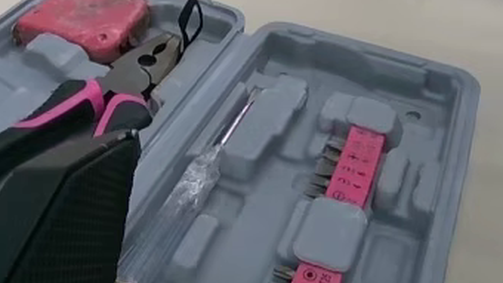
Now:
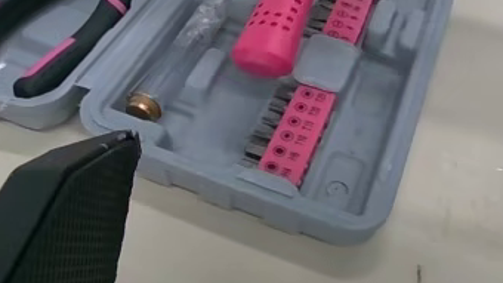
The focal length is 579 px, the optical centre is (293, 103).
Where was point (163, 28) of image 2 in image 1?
[149, 193]
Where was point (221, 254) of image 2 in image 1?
out of view
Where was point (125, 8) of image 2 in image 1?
hidden
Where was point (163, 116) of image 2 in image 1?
out of view
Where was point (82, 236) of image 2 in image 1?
on the gripper
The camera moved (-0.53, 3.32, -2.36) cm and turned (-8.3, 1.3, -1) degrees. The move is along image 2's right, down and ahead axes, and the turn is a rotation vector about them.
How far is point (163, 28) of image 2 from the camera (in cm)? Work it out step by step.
In image 1: (149, 193)
Lens distortion: small
Without the rotation = (149, 193) rotated by (8.3, -1.3, 1) degrees = (136, 106)
Parallax in y = 106 - 28 = 78 px
Pixels from centre = 106 - 103 = 3 px
Depth = (focal length * move down - pixels from centre * move ahead) / parallax = (579 * 3.32 - 3 * (-2.36)) / 78 = (1922.28 - (-7.08)) / 78 = 1929.36 / 78 = 24.7 cm
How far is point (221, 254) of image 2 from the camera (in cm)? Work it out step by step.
In image 1: out of view, so can't triangulate
Depth ≈ 19.6 cm
